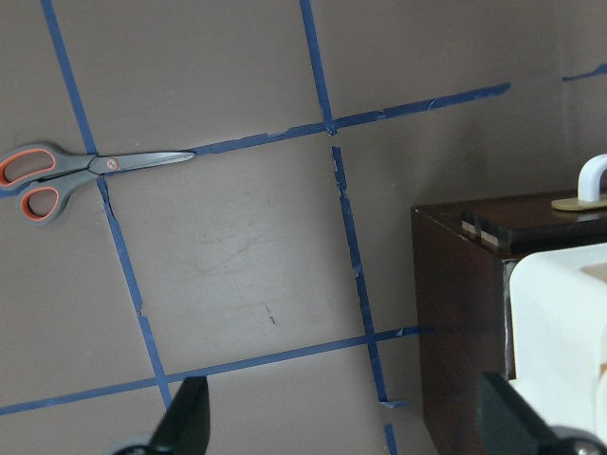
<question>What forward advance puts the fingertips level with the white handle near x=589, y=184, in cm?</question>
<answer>14.5 centimeters</answer>
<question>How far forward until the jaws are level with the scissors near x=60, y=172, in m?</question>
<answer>0.298 meters</answer>
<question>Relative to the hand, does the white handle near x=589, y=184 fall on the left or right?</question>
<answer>right</answer>
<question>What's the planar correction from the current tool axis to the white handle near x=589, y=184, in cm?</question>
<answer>18.1 centimeters to the right / 7.3 centimeters up</answer>
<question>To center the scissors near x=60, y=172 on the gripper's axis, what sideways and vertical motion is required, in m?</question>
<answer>0.264 meters to the left / 0.084 meters up</answer>
